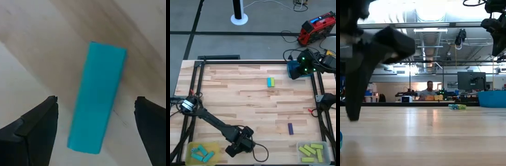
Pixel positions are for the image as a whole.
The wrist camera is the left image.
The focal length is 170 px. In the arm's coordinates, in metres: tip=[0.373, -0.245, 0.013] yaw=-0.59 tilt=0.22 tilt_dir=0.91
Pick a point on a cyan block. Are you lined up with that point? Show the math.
Cyan block: at (99, 96)
Spot straight below the gripper: (97, 103)
Error right in the image ≈ 0.001 m
Error up in the image ≈ 0.004 m
Image right, in the arm's axes = (cos(yaw), sin(yaw)) = (cos(-0.59), sin(-0.59)) = (0.831, -0.556)
Image up, in the arm's axes = (-sin(yaw), cos(yaw)) = (0.556, 0.831)
Move = error right * image right + error up * image up = 0.001 * (0.831, -0.556) + 0.004 * (0.556, 0.831) = (0.003, 0.003) m
Target = tip + move = (0.373, -0.245) + (0.003, 0.003) = (0.376, -0.242) m
Length of the move = sqrt(0.003^2 + 0.003^2) = 0.004 m
Lined up (within 0.02 m)? 0.004 < 0.02, so yes
